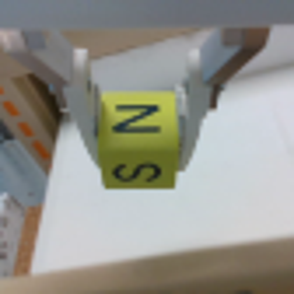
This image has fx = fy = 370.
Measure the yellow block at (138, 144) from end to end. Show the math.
Physical span ≈ 4.9 cm
Endpoints: (138, 92), (138, 187)
Span in the image = 187 - 92 = 95 px
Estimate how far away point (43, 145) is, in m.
0.416
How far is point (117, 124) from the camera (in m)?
0.176
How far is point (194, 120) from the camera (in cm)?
16.9
